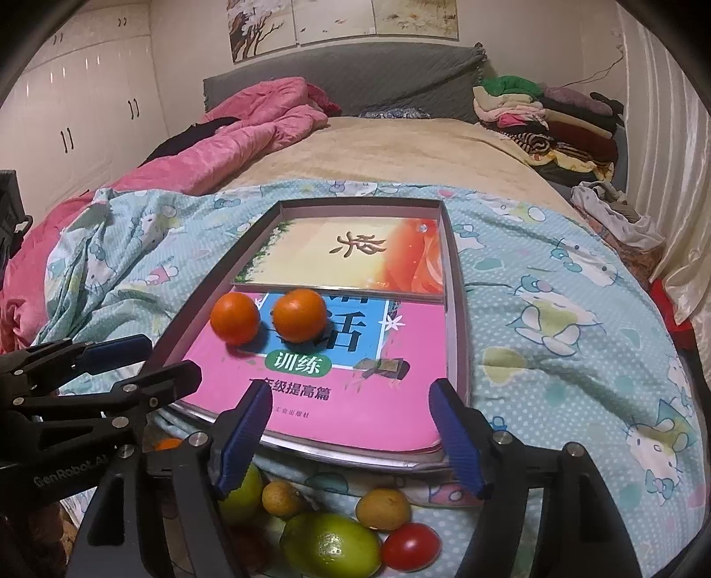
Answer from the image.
Can you confirm whether the orange near (300,315) is narrower than 3 cm?
(A) Yes
(B) No
Answer: (B)
Toward the green fruit near (322,544), does the orange near (300,315) need to move up or down in the image?
(A) down
(B) up
Answer: (A)
Which is it for the green fruit near (322,544) to reach the orange near (300,315): farther from the camera, or closer to it?
(A) farther
(B) closer
Answer: (A)
